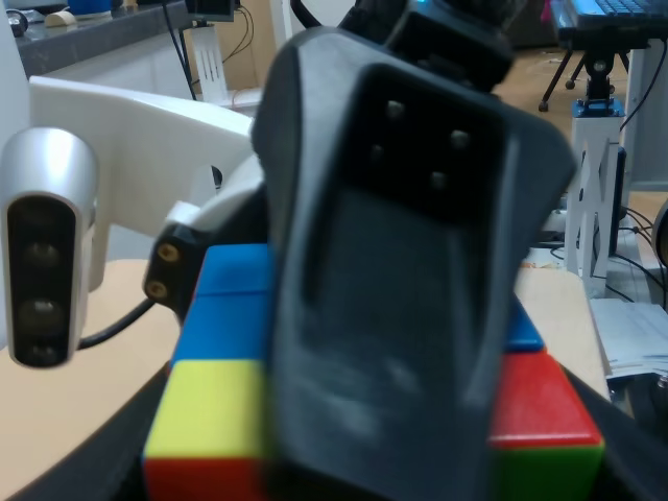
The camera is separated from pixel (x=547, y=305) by 631 millimetres.
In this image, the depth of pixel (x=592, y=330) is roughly 590 millimetres.
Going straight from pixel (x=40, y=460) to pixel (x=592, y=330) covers 482 millimetres.
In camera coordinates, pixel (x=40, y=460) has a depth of 499 millimetres.
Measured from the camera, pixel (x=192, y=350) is 86 millimetres away.
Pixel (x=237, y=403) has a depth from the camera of 75 millimetres.
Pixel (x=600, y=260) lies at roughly 951 millimetres from the camera.
